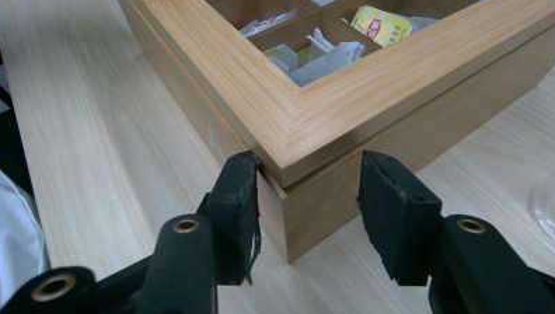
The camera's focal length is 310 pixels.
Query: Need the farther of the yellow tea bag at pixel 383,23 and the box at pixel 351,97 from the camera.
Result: yellow tea bag
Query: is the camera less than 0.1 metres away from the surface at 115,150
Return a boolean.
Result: False
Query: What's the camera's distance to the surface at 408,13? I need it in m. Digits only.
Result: 0.191
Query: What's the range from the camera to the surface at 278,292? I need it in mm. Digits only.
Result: 152
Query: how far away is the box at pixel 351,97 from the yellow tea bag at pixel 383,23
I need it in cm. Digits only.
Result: 9.5
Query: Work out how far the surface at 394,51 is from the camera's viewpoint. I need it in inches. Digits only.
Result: 4.5
